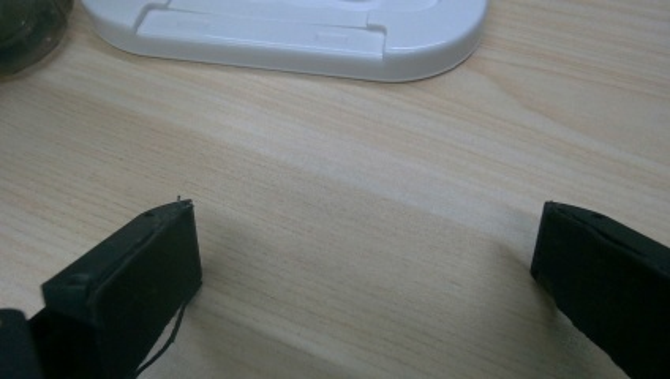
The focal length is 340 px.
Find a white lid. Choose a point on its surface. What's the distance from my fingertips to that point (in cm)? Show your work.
Where the fingertips would meet: at (361, 209), depth ≈ 11.2 cm
White lid: at (373, 40), depth ≈ 12.5 cm
Forward = object depth - fingertip depth = 12.5 - 11.2 = 1.3 cm
Right of the fingertips ≈ 0.6 cm
Down from the fingertips ≈ -6.1 cm
Distance = √(forward² + right² + down²) = √(1.3² + 0.6² + (-6.1)²) = 6.3 cm
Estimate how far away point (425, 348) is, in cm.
8.9
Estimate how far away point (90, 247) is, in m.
0.101
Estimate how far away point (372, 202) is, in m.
0.108
